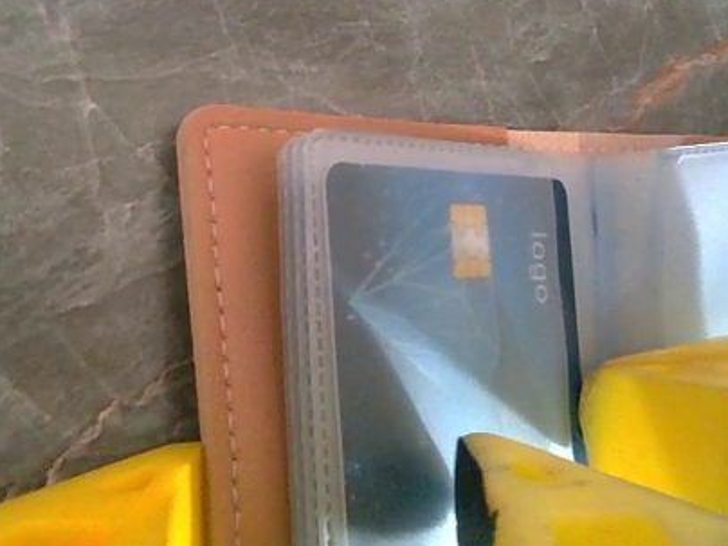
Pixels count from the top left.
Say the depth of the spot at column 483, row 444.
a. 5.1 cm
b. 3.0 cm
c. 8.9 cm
c
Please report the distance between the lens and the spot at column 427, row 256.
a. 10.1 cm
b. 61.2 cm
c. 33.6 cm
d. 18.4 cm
a
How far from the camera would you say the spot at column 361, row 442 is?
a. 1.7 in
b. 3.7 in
b
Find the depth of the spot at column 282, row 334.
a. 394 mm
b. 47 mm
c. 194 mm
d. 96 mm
d
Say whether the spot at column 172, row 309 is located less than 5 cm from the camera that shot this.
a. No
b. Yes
a
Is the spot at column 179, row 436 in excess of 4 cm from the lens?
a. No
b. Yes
b
